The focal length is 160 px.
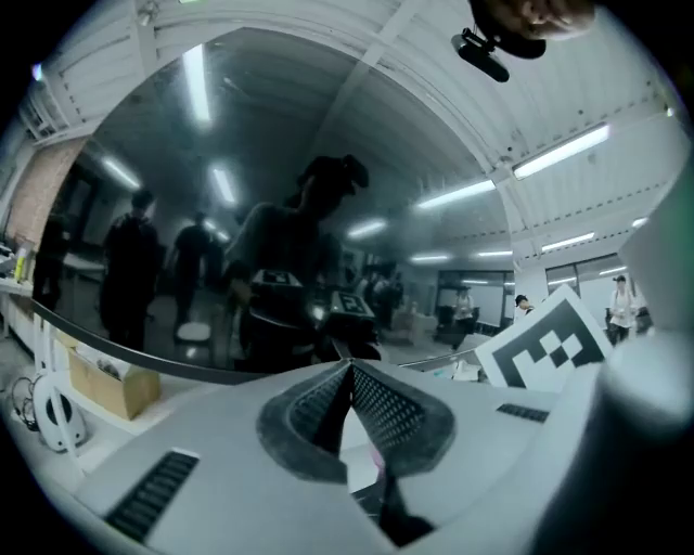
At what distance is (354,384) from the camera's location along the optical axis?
101mm
